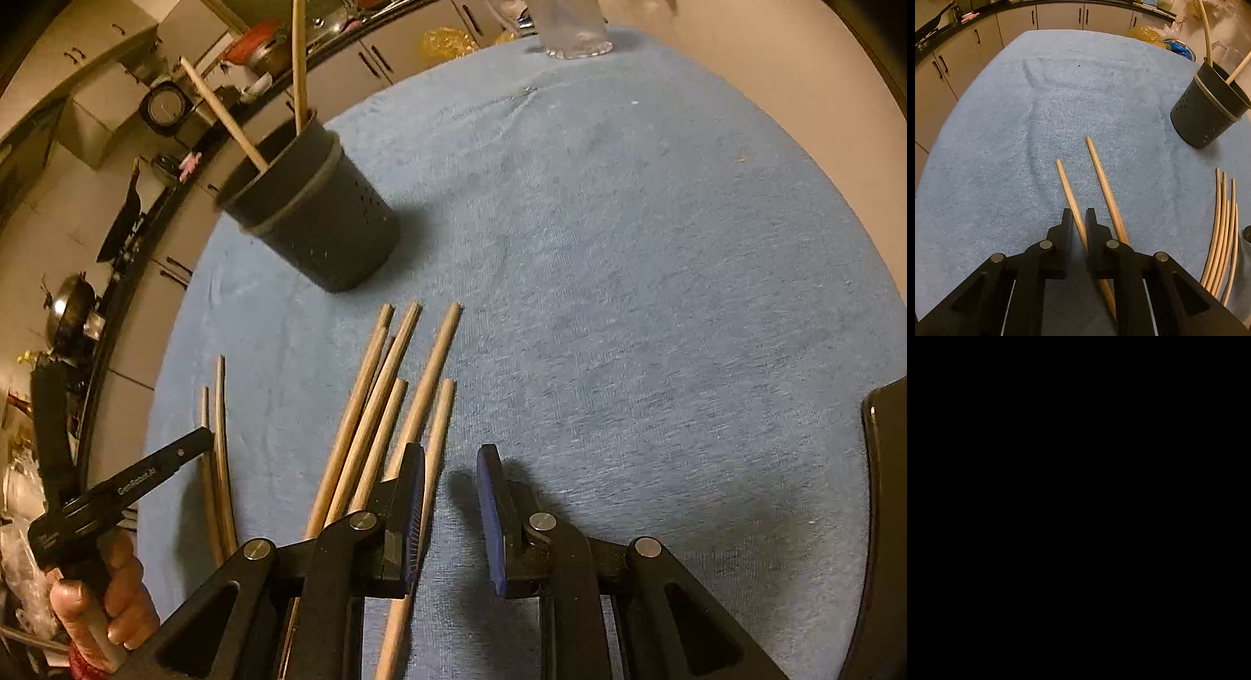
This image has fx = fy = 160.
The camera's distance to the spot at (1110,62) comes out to two hundred forty millimetres.
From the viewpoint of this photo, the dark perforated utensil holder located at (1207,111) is one hundred twenty-six millimetres away.
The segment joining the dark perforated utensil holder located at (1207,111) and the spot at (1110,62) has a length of one hundred ninety-two millimetres.
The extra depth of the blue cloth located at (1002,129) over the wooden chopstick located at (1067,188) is twenty-four millimetres.
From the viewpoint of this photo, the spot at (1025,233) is one hundred seventeen millimetres away.
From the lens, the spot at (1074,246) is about one hundred eighteen millimetres away.
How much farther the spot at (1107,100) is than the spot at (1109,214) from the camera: fifty-nine millimetres.
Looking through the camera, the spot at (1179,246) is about one hundred twenty-one millimetres away.
